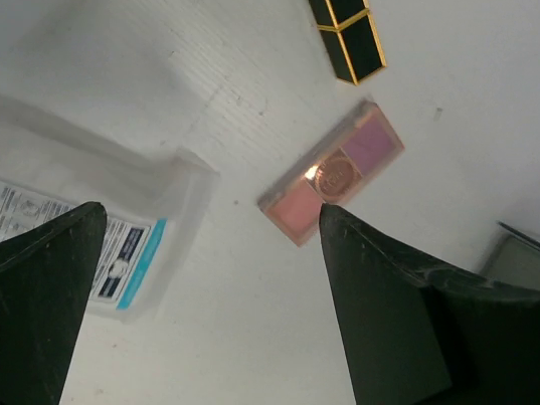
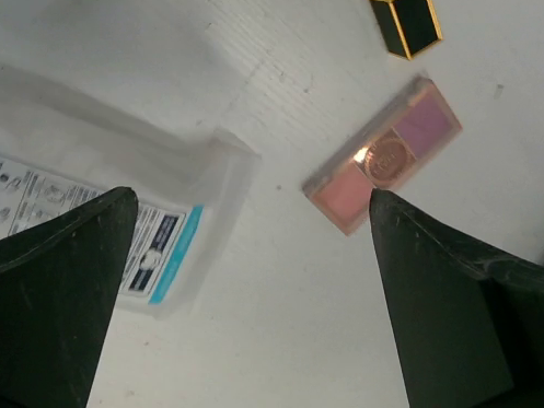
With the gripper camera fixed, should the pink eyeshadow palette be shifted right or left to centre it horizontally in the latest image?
left
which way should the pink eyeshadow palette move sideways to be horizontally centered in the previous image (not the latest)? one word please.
left
